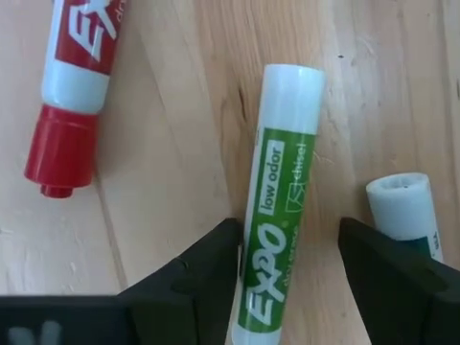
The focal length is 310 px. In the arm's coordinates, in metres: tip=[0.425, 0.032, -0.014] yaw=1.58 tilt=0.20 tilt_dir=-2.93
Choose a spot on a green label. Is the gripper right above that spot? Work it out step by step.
Green label: at (287, 147)
Going straight down, the gripper lands at: (289, 227)
Error right in the image: about -0.002 m
Error up in the image: about 0.029 m
Image right, in the arm's axes = (cos(yaw), sin(yaw)) = (cos(1.58), sin(1.58)) = (-0.009, 1.000)
Image up, in the arm's axes = (-sin(yaw), cos(yaw)) = (-1.000, -0.009)
Move = error right * image right + error up * image up = -0.002 * (-0.009, 1.000) + 0.029 * (-1.000, -0.009) = (-0.029, -0.002) m
Target = tip + move = (0.425, 0.032) + (-0.029, -0.002) = (0.396, 0.030) m
Distance to move = sqrt((-0.029)^2 + (-0.002)^2) = 0.029 m
Lined up (within 0.02 m)? 0.029 >= 0.02, so no
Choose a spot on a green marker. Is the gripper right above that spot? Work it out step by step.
Green marker: at (293, 82)
Going straight down, the gripper lands at: (289, 227)
Error right in the image: about -0.001 m
Error up in the image: about 0.046 m
Image right, in the arm's axes = (cos(yaw), sin(yaw)) = (cos(1.58), sin(1.58)) = (-0.009, 1.000)
Image up, in the arm's axes = (-sin(yaw), cos(yaw)) = (-1.000, -0.009)
Move = error right * image right + error up * image up = -0.001 * (-0.009, 1.000) + 0.046 * (-1.000, -0.009) = (-0.046, -0.001) m
Target = tip + move = (0.425, 0.032) + (-0.046, -0.001) = (0.379, 0.031) m
Distance to move = sqrt((-0.046)^2 + (-0.001)^2) = 0.046 m
Lined up (within 0.02 m)? 0.046 >= 0.02, so no
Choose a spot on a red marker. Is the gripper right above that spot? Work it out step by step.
Red marker: at (84, 29)
Going straight down, the gripper lands at: (289, 227)
Error right in the image: about -0.056 m
Error up in the image: about 0.061 m
Image right, in the arm's axes = (cos(yaw), sin(yaw)) = (cos(1.58), sin(1.58)) = (-0.009, 1.000)
Image up, in the arm's axes = (-sin(yaw), cos(yaw)) = (-1.000, -0.009)
Move = error right * image right + error up * image up = -0.056 * (-0.009, 1.000) + 0.061 * (-1.000, -0.009) = (-0.060, -0.057) m
Target = tip + move = (0.425, 0.032) + (-0.060, -0.057) = (0.365, -0.025) m
Distance to move = sqrt((-0.060)^2 + (-0.057)^2) = 0.083 m
Lined up (within 0.02 m)? 0.083 >= 0.02, so no
